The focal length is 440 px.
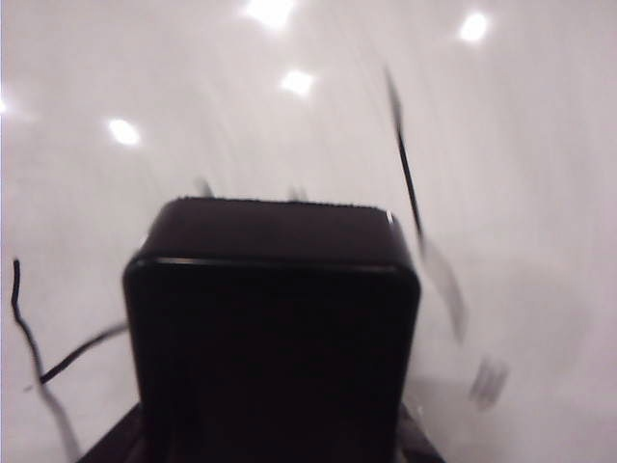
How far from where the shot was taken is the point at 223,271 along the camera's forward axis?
0.080m

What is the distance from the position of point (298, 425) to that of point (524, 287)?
0.435 ft

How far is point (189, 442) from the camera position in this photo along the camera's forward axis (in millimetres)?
92

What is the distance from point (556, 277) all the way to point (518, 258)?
0.059 ft

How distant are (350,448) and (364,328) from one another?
0.028m

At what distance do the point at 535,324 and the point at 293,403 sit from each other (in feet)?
0.447

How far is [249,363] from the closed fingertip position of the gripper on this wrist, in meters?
0.014

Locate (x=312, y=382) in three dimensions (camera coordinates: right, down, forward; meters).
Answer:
(0.000, 0.031, 0.090)

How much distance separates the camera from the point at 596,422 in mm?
184

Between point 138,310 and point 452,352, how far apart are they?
14.5 centimetres

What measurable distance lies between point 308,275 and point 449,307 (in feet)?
0.407

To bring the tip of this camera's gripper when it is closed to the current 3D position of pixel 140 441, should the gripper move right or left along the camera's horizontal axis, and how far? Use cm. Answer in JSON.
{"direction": "left", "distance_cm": 2.5}

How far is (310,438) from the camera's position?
0.313 feet

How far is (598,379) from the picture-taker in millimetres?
185

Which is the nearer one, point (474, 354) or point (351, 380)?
point (351, 380)

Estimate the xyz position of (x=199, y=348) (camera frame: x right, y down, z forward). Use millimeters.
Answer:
(-22, 23, 86)

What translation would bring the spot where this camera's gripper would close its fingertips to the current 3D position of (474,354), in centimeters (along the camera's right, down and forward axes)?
(7.7, 1.6, 9.1)

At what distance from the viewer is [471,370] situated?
7.34 inches

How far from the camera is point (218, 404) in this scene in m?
0.091

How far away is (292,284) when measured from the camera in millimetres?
82

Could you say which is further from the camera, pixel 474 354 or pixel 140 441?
pixel 474 354

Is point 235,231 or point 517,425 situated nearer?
point 235,231

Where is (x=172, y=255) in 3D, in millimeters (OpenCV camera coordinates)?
(-26, 5, 79)

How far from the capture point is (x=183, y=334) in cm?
8.4

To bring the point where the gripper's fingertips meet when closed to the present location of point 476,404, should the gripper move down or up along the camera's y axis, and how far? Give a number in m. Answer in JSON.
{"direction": "down", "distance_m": 0.036}
